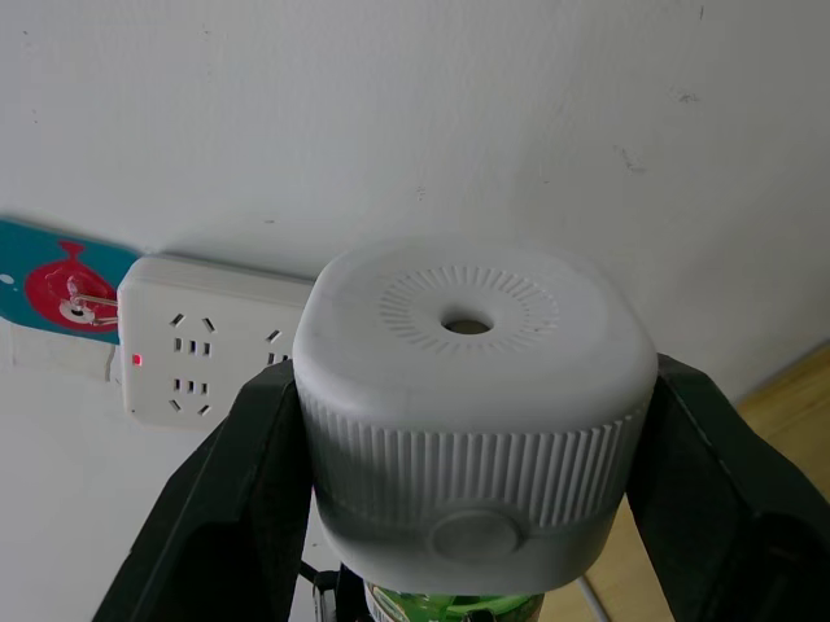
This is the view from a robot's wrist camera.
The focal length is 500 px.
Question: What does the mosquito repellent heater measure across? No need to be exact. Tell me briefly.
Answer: I'd say 5 cm.

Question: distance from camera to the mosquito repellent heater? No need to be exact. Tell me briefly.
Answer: It's 7 cm away.

